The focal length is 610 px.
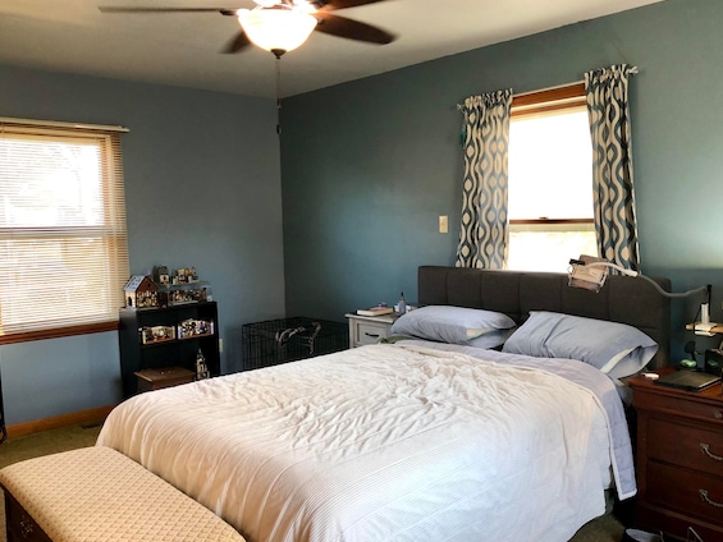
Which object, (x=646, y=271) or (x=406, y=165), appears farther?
(x=406, y=165)

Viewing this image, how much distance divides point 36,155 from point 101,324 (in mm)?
1297

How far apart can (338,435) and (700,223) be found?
7.10ft

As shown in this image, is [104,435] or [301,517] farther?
[104,435]

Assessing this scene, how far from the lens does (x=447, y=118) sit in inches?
164

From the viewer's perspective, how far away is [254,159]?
5.43m

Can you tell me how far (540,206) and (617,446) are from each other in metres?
1.61

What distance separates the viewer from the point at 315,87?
508 cm

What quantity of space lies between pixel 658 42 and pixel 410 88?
1.76 m

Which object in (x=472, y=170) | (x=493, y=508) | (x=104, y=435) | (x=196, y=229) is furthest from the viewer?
(x=196, y=229)

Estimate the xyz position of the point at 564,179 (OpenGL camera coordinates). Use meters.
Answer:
(1.23, 0.55, -3.62)

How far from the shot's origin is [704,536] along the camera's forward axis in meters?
2.51

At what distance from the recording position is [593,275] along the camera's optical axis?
3.17m

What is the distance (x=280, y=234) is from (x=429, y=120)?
6.53ft

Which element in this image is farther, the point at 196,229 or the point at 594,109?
the point at 196,229

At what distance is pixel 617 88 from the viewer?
10.6 feet

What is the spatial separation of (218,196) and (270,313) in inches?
46.5

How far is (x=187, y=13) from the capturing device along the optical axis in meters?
3.14

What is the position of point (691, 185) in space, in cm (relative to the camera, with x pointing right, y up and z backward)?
(168, 43, -304)

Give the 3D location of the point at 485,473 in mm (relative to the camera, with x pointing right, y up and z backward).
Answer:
(422, -688, -2039)

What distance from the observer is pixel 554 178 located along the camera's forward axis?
3674 mm

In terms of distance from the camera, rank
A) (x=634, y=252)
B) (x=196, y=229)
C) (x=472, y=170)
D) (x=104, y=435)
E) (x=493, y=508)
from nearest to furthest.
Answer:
(x=493, y=508) < (x=104, y=435) < (x=634, y=252) < (x=472, y=170) < (x=196, y=229)

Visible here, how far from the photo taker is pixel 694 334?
120 inches
